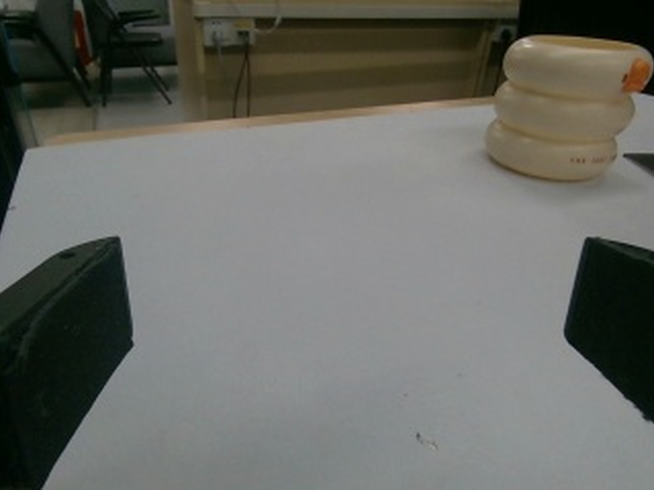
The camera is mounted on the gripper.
In this image, is the cup at <571, 109> over 70 cm away from the camera? Return a boolean. False
depth check: point <440, 329> vs point <442, 274>, which is farther Point <442, 274>
Report the depth value at point <278, 368>. 18.4 cm
Where along the depth axis is point <76, 301>, counting from the camera? 7.0 cm
Any idea how far the cup at <571, 109> is from point <76, 301>? 36.7 cm
At what distance from the camera does point <601, 205> appear? 34.1 cm
Give me the difference in range between point <417, 33> and point <11, 225>, the first being farther. 149.9 cm
